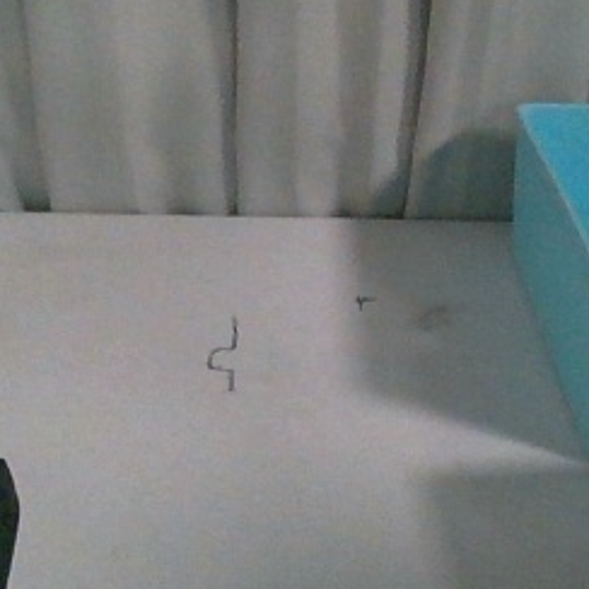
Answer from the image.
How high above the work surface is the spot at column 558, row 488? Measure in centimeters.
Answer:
0.0 centimeters
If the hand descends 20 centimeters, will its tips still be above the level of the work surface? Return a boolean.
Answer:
True
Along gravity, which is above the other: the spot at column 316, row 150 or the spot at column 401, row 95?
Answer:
The spot at column 401, row 95
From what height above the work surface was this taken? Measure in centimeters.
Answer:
33.4 centimeters
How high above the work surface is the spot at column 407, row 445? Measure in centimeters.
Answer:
0.0 centimeters
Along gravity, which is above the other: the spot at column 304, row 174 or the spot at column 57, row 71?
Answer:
The spot at column 57, row 71
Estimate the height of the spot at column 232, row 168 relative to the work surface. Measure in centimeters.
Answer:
3.8 centimeters
